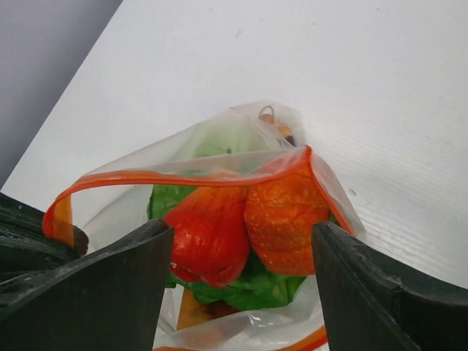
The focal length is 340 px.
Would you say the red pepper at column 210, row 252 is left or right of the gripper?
left
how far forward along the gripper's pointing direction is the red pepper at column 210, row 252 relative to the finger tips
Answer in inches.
0.4 inches
